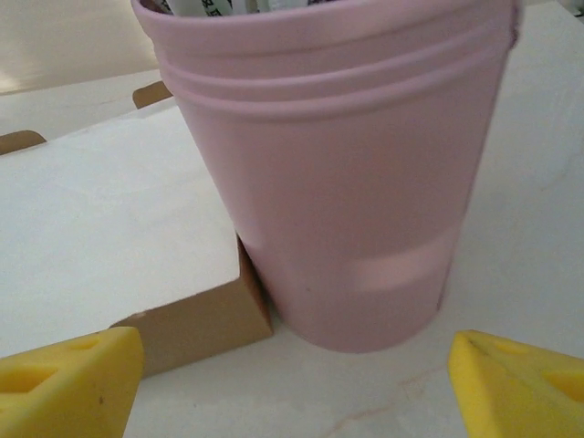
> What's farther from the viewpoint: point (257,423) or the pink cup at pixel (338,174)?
point (257,423)
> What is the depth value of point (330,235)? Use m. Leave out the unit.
0.106
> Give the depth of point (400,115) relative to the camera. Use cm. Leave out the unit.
7.5
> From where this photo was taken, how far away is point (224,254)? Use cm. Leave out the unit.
16.8
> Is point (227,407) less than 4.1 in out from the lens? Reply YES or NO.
NO
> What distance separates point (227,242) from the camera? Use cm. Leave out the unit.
17.4
